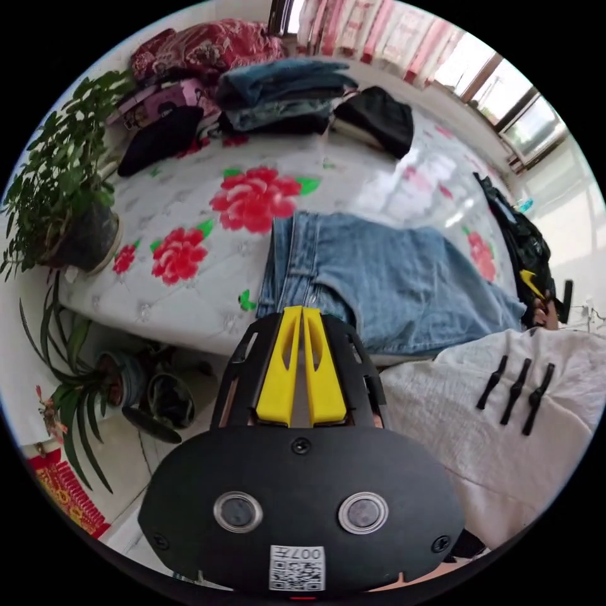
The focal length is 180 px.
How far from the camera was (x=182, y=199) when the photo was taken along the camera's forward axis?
1.058 feet

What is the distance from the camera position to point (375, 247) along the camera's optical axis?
0.325 meters

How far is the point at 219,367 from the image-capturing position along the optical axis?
41.57 inches

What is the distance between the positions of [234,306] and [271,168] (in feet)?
1.179

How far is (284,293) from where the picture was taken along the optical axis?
0.288 m

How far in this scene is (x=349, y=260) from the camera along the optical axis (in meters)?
0.312

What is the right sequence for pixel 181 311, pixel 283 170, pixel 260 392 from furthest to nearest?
pixel 283 170 → pixel 181 311 → pixel 260 392

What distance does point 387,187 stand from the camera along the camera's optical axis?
1.378 feet

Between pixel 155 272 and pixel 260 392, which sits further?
pixel 155 272

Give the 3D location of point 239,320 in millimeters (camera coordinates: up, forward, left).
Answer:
(-21, 293, 113)

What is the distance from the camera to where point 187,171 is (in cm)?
33.6

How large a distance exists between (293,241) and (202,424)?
136.7 cm

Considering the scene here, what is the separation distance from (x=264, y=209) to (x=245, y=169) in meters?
0.155

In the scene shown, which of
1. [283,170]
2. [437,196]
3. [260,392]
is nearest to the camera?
[260,392]

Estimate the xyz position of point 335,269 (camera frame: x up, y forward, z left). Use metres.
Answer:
(0.068, 0.303, -0.053)

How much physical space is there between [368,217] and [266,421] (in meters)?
0.459

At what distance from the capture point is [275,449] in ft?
0.148

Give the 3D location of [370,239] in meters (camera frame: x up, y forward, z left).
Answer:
(0.139, 0.327, -0.130)

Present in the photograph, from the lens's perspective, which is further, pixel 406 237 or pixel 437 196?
pixel 437 196

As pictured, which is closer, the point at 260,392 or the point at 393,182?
the point at 260,392

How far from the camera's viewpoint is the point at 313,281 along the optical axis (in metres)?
0.294

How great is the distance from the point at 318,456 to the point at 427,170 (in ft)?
2.937

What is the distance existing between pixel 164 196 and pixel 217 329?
39.6 cm
